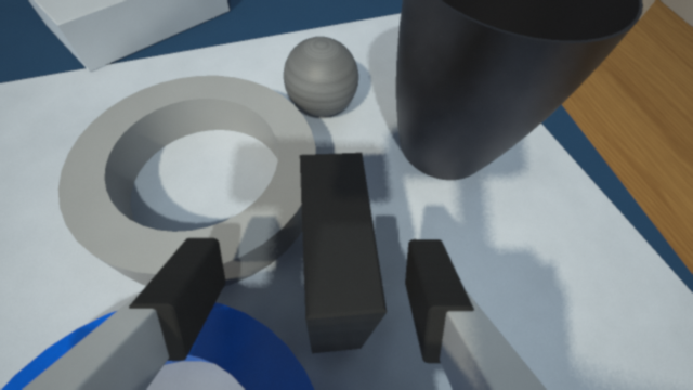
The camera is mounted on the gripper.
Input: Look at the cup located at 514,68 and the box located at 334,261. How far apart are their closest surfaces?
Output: 0.044m
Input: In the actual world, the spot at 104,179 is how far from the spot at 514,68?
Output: 0.167m
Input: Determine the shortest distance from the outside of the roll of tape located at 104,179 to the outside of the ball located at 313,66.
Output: 0.006m
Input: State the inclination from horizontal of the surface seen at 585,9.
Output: 86 degrees
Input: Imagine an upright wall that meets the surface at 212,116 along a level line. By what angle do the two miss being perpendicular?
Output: 90 degrees
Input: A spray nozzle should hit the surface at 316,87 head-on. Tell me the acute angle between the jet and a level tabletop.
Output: 26 degrees
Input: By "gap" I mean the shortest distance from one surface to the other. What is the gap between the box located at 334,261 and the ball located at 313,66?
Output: 0.069m
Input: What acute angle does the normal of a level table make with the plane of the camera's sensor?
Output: 58 degrees
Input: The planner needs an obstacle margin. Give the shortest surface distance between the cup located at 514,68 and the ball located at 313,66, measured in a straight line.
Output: 0.024m
